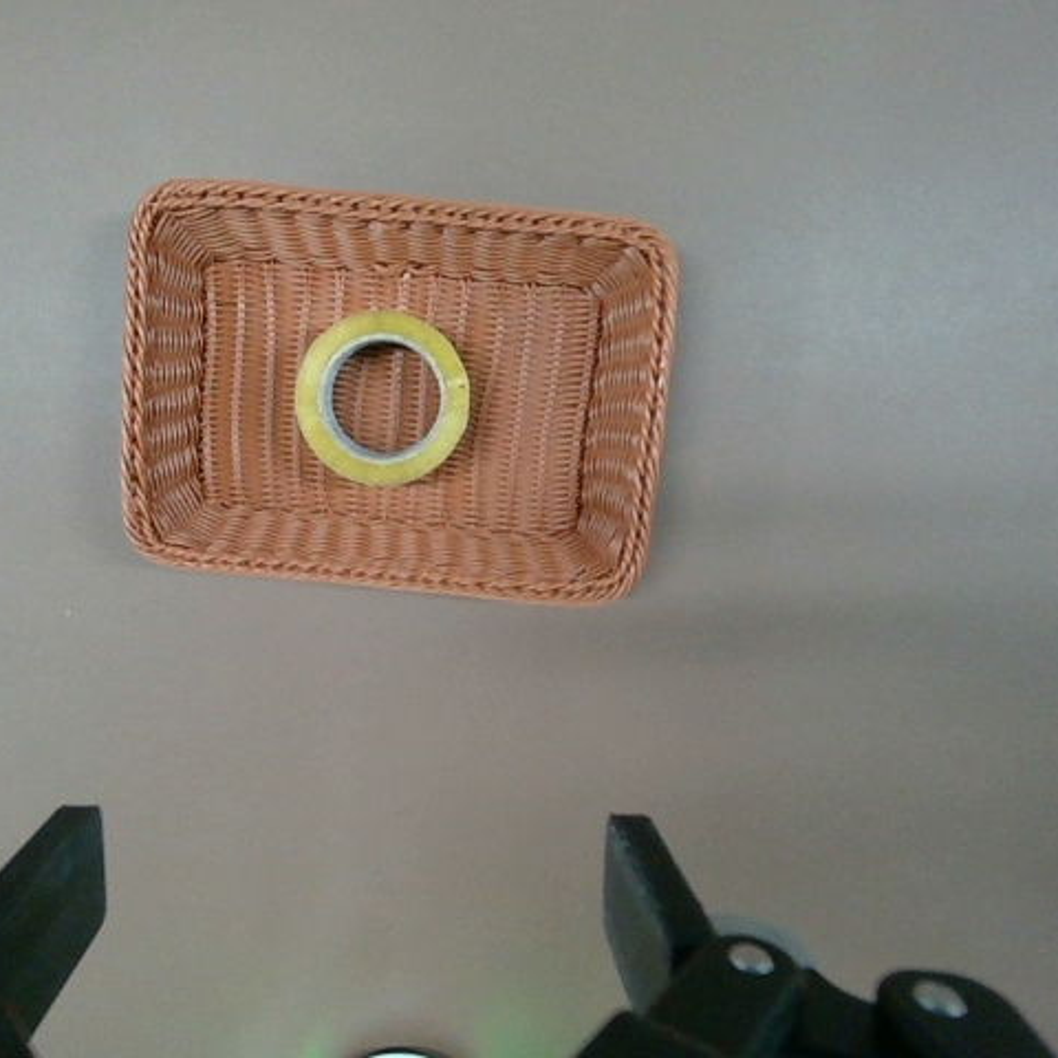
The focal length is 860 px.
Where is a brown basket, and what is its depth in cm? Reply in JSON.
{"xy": [552, 303], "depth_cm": 58.9}
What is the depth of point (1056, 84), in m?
0.565
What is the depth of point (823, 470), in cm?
60.9
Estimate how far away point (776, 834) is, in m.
0.654
